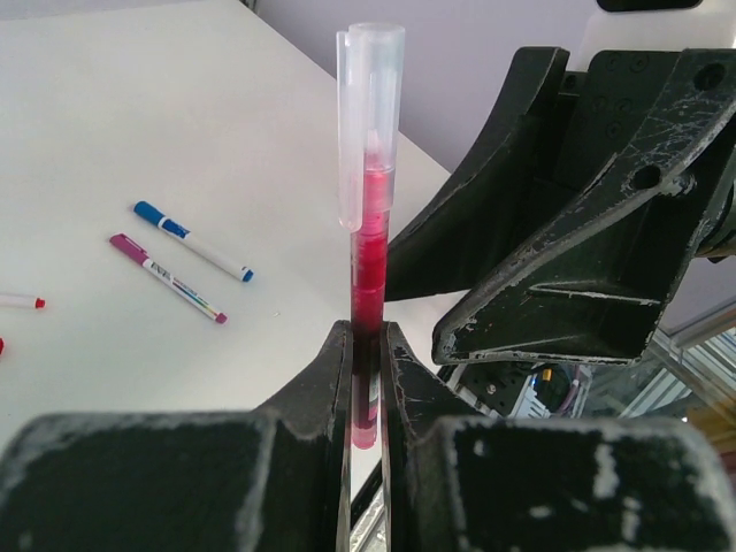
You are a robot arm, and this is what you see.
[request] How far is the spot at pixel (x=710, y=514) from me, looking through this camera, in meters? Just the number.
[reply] 0.030
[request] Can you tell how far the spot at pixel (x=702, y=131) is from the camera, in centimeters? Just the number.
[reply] 12.5
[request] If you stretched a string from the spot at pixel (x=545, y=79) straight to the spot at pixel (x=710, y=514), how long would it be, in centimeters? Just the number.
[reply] 17.0
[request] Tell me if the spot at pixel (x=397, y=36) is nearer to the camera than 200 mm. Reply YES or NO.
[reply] YES.
